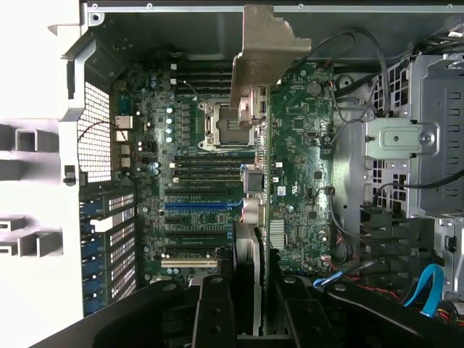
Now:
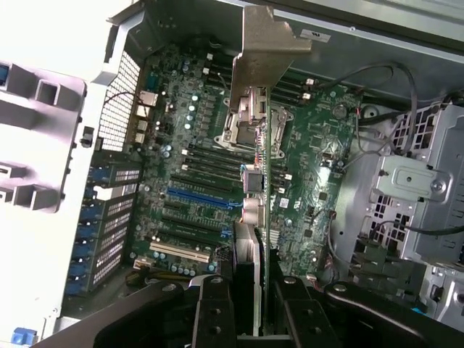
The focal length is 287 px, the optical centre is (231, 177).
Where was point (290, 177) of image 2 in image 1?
[281, 164]
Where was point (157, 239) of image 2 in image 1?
[167, 256]
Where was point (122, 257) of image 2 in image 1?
[138, 282]
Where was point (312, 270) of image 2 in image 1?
[325, 249]
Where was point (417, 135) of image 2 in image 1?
[394, 93]
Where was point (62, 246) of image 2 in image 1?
[72, 286]
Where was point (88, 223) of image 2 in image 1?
[93, 258]
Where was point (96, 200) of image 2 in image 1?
[95, 233]
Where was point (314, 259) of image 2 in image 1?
[324, 239]
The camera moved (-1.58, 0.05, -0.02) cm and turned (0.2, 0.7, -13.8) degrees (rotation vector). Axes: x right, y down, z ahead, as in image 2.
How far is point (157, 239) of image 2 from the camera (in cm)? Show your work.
Match in image 1: (167, 256)
Lens distortion: small
Corrected for the turn = (167, 256) rotated by (-0.2, -0.7, 13.8) degrees = (146, 239)
Shift in x = 146 - 157 = -11 px
Pixels from centre = 146 - 231 = -85 px
Depth = (focal length * move right - pixels from centre * move ahead) / shift = (287 * (-1.58) - (-85) * (-0.02)) / (-11) = (-453.46 - 1.7) / (-11) = -455.16 / (-11) = 41.4 cm
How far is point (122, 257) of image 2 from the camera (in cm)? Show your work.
Match in image 1: (138, 282)
Lens distortion: small
Corrected for the turn = (138, 282) rotated by (-0.2, -0.7, 13.8) degrees = (111, 258)
Shift in x = 111 - 122 = -11 px
Pixels from centre = 111 - 231 = -120 px
Depth = (focal length * move right - pixels from centre * move ahead) / shift = (287 * (-1.58) - (-120) * (-0.02)) / (-11) = (-453.46 - 2.4) / (-11) = -455.86 / (-11) = 41.4 cm
